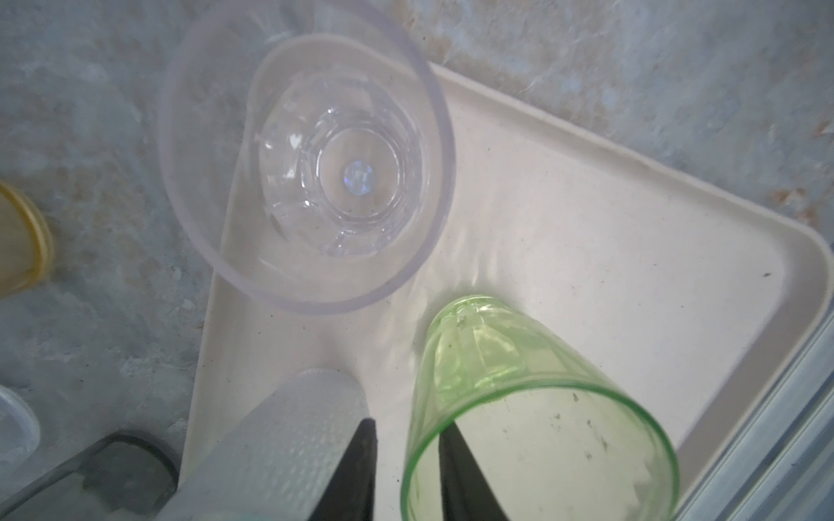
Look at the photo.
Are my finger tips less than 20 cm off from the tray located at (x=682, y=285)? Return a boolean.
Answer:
true
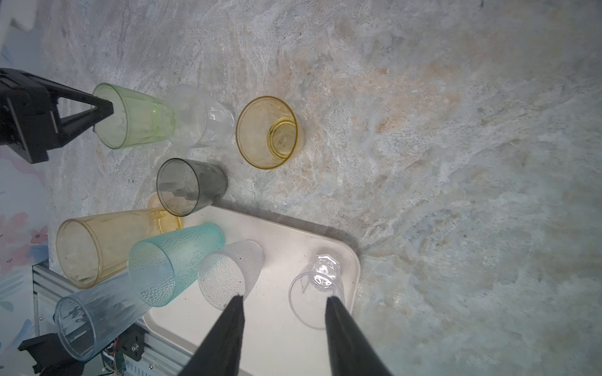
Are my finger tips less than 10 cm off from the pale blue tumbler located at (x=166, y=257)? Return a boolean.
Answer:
false
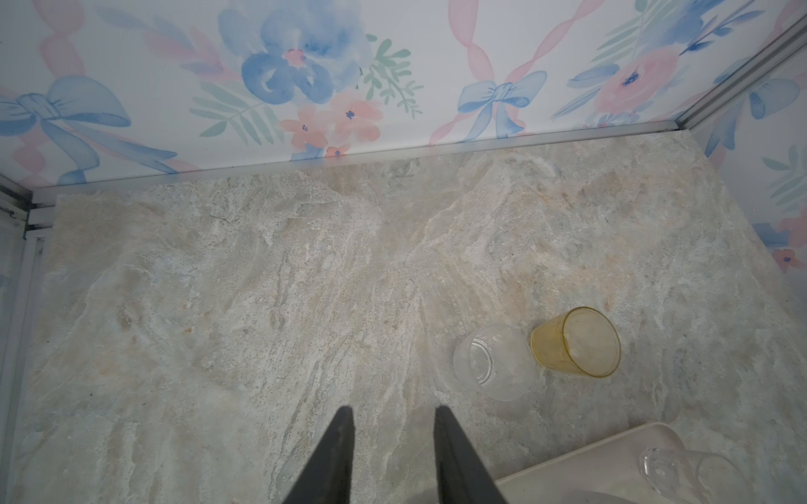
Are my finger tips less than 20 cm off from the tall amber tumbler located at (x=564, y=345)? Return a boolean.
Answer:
false
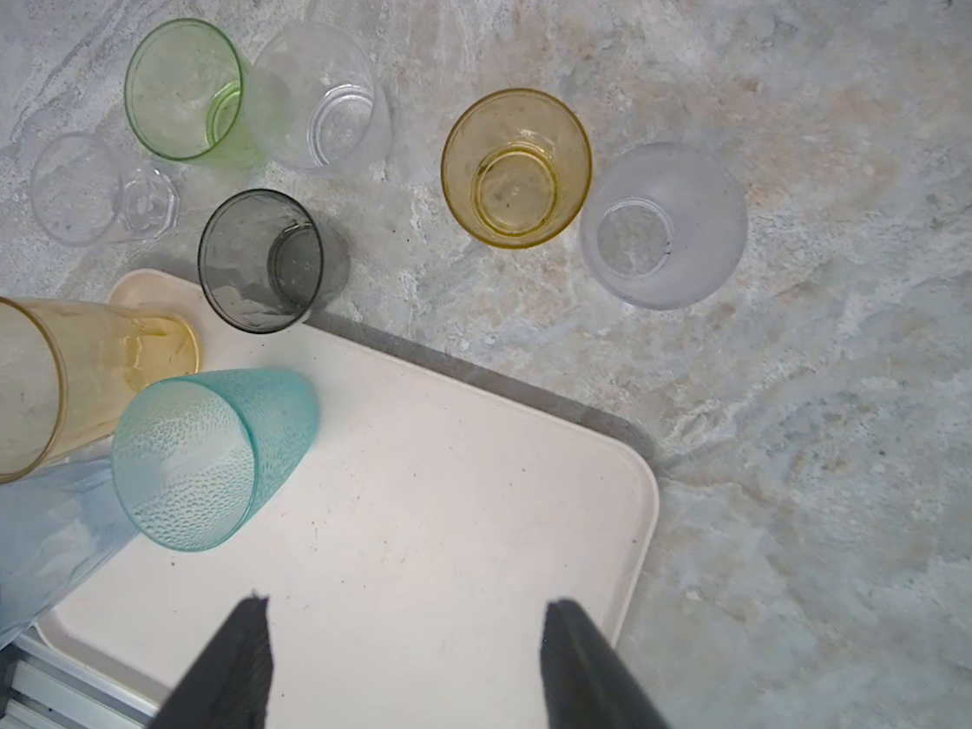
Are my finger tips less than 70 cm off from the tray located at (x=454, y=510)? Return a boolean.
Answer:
true
